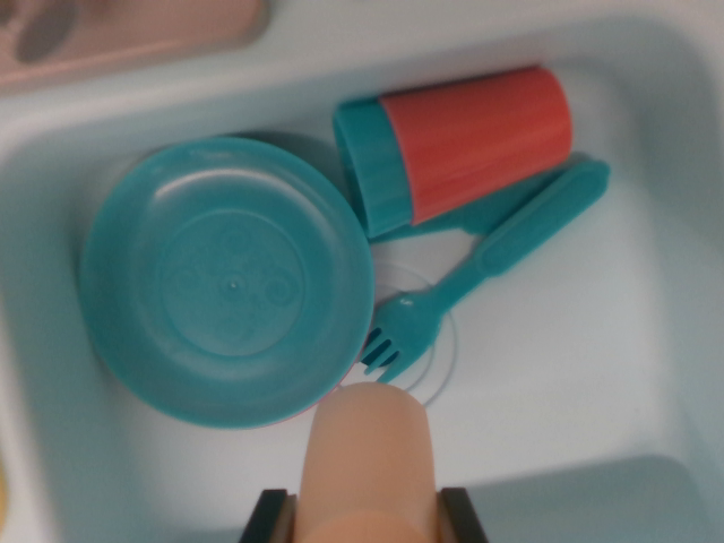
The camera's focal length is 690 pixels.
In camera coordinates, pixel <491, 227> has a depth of 24.3 cm.
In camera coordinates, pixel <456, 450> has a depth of 25.4 cm.
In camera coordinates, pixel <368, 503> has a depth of 12.3 cm.
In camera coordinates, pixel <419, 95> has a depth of 21.2 cm.
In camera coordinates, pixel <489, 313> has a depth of 24.9 cm.
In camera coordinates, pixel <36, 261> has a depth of 21.0 cm.
